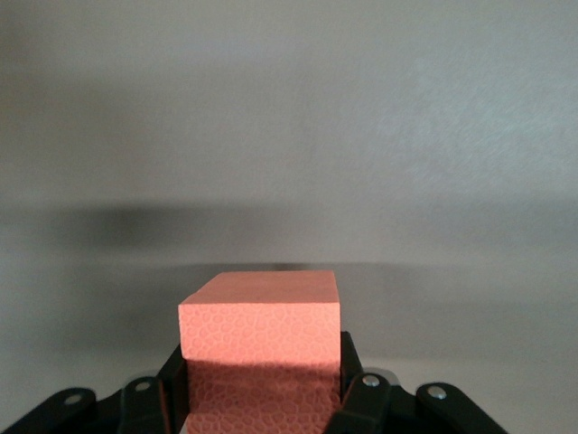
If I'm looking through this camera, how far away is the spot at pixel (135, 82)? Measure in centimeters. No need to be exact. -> 22 cm
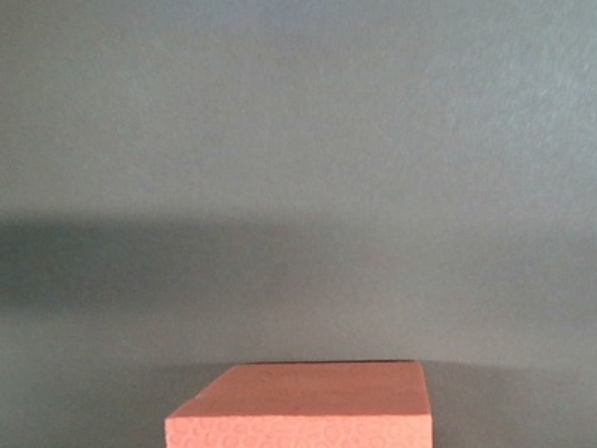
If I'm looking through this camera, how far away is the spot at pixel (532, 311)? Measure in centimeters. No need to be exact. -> 17 cm
